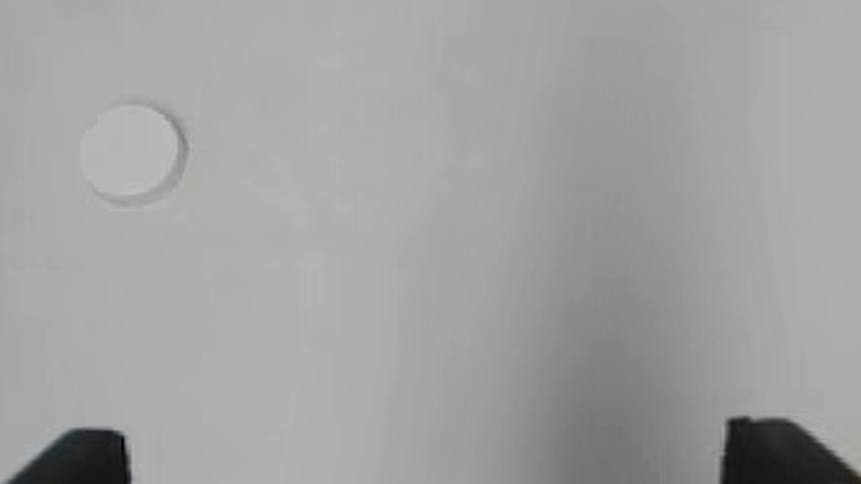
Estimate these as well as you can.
Operator: I'm about to grab the cap at <132, 154>. How wide is it?
Robot: 43 millimetres
Operator: Need depth of the cap at <132, 154> from the camera.
Robot: 473 millimetres
